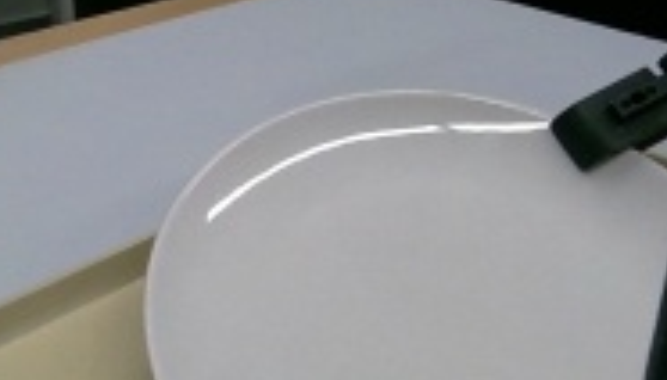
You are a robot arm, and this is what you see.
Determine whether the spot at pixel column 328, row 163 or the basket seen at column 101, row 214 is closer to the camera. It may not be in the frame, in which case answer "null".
null
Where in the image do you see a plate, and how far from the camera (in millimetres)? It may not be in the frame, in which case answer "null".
column 457, row 371, 269 mm
